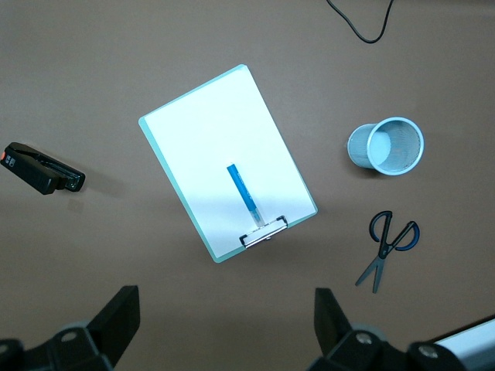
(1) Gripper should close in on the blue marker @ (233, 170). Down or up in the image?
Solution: Up.
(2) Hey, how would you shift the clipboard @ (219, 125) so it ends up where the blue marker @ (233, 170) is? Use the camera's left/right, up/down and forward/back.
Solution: Right by 2.5 centimeters / down by 8.2 centimeters / forward by 0.3 centimeters.
